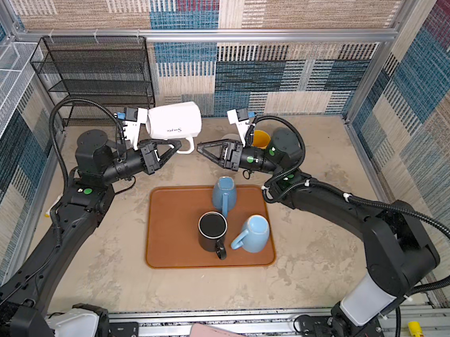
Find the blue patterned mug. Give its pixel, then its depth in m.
(225, 196), 0.911 m
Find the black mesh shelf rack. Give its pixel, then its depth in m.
(64, 65), 1.067 m
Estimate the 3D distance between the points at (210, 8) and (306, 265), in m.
0.812
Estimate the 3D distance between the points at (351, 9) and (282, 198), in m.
0.665
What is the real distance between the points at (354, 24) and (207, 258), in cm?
86.5
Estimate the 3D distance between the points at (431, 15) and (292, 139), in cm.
59.4
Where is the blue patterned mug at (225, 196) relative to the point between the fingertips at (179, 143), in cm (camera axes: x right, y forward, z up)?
12.9, 21.0, -15.6
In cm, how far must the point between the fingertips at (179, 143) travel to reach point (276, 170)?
22.7
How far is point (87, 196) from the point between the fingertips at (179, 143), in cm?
23.6
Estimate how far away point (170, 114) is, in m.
0.674
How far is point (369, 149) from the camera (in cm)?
115.7
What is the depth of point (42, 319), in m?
0.409
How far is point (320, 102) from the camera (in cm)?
122.6
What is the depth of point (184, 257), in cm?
86.9
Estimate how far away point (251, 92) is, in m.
1.190
